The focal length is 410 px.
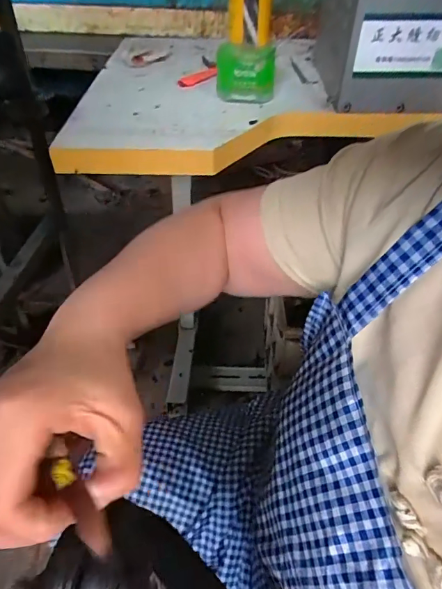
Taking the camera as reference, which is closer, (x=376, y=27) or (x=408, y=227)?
(x=408, y=227)

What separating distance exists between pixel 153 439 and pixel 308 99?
1.949 feet

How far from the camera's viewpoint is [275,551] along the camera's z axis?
11.46 inches

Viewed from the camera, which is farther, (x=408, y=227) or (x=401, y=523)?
(x=408, y=227)

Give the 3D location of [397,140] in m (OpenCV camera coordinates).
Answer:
(0.113, -0.098, 0.261)

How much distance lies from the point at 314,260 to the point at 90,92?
61.1 cm

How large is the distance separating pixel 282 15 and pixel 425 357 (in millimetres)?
1092

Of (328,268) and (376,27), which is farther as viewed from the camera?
(376,27)

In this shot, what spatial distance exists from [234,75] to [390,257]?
50.4 centimetres

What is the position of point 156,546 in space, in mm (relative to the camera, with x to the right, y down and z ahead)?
(-41, 158, 257)

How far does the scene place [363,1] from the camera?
0.527 meters

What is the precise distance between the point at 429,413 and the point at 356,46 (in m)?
0.552

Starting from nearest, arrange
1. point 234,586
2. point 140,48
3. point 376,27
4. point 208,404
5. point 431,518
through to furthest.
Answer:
point 431,518
point 234,586
point 376,27
point 140,48
point 208,404

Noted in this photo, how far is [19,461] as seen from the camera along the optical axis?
0.571 feet

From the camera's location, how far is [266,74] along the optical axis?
0.627 m

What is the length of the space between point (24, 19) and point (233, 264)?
1.251 meters

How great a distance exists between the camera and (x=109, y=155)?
56.3 centimetres

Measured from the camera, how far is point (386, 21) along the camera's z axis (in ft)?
1.802

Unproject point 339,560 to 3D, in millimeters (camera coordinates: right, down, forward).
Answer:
(67, 151, 233)

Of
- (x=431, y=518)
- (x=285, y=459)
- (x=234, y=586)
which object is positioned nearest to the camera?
(x=431, y=518)

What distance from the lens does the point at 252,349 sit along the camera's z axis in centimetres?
125.5

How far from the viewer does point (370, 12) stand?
539 mm

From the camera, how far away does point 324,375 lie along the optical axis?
27.2 cm
